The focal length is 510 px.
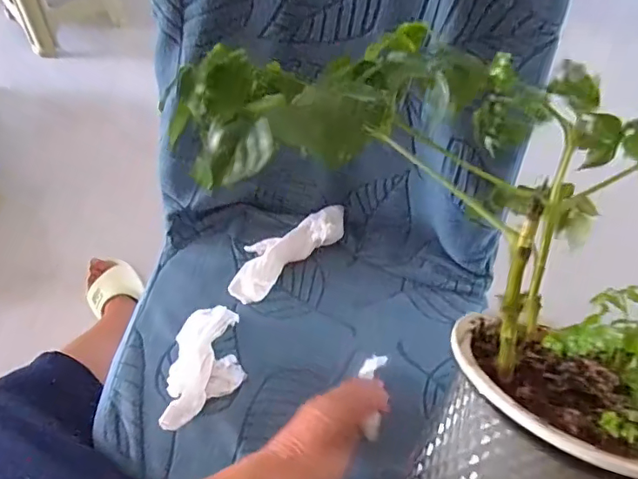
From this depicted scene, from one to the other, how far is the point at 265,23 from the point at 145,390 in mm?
380

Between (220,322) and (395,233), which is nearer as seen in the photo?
(220,322)

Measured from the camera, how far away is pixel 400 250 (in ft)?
2.03

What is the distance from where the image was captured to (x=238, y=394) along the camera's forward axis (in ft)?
1.73

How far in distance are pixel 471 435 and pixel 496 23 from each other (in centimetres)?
33.2

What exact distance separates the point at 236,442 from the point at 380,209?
31.2cm

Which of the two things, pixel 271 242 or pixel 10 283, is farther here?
pixel 10 283

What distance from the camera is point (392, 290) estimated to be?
0.60 m

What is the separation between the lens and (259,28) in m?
0.46

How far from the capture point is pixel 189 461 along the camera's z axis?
48.7 centimetres

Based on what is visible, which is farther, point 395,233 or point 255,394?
point 395,233

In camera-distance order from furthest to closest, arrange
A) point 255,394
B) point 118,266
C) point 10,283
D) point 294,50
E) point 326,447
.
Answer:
point 10,283 → point 118,266 → point 255,394 → point 294,50 → point 326,447

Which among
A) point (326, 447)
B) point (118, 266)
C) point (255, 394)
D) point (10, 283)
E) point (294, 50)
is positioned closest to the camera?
point (326, 447)

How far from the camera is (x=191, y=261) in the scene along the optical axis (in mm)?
614

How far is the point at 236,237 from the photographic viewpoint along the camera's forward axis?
636 mm

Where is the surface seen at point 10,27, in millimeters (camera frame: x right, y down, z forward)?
(-1283, -877, 2067)

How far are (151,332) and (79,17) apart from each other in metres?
1.31

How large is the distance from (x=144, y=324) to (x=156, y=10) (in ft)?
1.07

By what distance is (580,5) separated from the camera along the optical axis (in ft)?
8.03

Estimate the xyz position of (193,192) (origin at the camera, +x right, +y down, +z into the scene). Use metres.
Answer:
(-0.150, -0.056, 0.605)

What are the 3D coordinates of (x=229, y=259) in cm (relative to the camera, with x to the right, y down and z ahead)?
(-11.0, 2.6, 62.0)

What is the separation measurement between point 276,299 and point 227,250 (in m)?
0.09

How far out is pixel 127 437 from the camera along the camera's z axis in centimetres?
49.7
